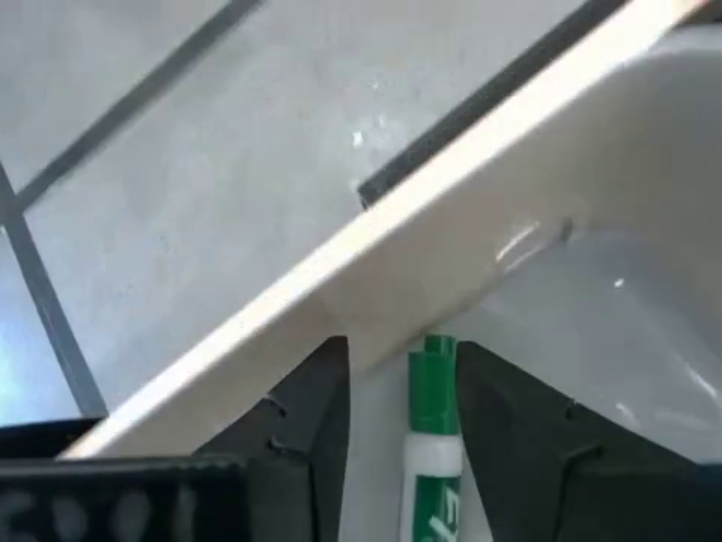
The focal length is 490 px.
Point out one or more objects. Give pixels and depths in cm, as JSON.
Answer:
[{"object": "green-and-white marker", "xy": [433, 437], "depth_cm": 13.8}]

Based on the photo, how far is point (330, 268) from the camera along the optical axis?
9.7 centimetres

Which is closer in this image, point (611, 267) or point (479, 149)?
point (479, 149)

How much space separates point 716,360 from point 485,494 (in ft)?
0.317

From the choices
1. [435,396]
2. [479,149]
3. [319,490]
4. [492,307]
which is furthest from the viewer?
[492,307]

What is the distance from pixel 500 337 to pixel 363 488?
0.221 feet

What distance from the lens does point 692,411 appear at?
0.139 meters

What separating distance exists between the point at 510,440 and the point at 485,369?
1.6 cm

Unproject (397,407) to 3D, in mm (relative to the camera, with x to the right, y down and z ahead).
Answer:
(12, 45, 162)

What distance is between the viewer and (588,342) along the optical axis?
0.151m

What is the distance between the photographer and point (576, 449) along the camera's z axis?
6.1 cm

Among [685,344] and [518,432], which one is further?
[685,344]

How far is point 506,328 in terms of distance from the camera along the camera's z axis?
0.519 feet

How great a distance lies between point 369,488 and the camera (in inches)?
6.31

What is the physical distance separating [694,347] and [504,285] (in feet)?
0.186

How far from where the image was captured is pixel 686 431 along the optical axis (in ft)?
0.453

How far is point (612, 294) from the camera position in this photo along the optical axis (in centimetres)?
15.1

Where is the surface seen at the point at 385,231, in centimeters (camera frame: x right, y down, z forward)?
(0.5, -0.8, 9.5)
